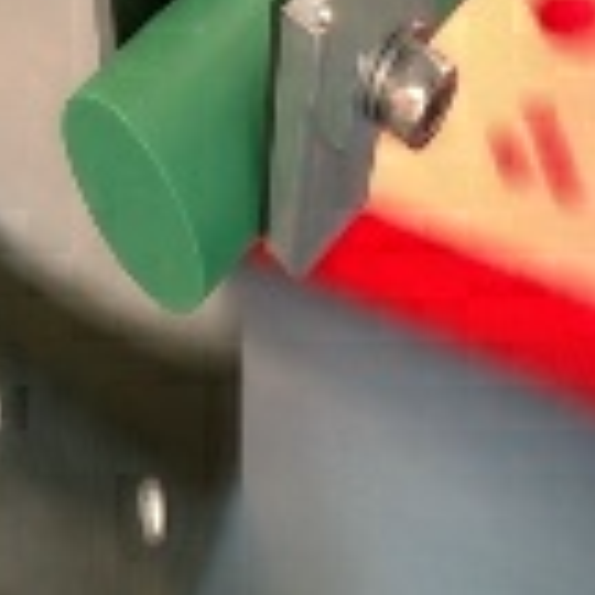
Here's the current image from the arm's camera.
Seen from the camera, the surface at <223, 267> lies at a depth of 5 inches.
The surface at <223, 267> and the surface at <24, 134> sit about 12 inches from each other.
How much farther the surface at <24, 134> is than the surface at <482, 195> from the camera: 3 inches.
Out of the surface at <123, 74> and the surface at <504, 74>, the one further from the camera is the surface at <504, 74>.
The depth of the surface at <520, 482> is 14 inches.
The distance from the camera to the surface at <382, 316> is 15 inches.
